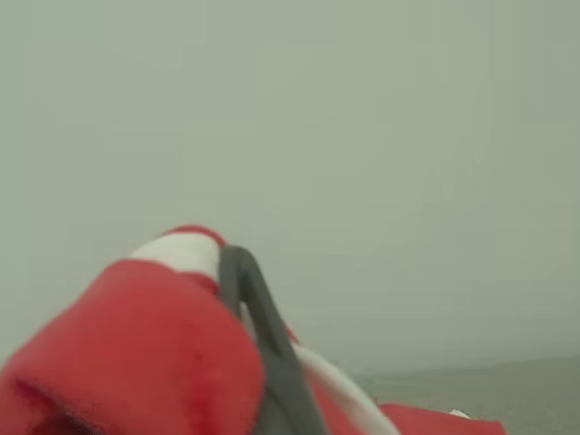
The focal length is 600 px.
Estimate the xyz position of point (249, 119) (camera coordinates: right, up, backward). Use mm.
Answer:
(-39, 94, -592)

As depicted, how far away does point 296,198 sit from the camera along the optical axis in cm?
62.2

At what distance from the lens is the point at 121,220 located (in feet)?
1.957

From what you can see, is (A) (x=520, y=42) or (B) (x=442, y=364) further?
(B) (x=442, y=364)

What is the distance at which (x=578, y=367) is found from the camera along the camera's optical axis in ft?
1.745

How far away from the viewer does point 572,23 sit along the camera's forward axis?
61.8 centimetres

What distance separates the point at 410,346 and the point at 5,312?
0.440 m

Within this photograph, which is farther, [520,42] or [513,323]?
[513,323]

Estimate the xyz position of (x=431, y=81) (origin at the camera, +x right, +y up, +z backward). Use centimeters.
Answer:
(13.0, 12.7, -61.1)

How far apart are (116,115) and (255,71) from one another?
138 mm

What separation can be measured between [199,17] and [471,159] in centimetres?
29.9

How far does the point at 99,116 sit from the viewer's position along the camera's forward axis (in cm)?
56.5

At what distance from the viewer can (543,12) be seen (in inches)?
24.04

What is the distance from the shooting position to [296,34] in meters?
0.578

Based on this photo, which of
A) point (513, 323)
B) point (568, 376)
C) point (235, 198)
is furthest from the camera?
point (513, 323)

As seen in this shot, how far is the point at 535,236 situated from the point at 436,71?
20.5 cm

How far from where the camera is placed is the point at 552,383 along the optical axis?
506 mm
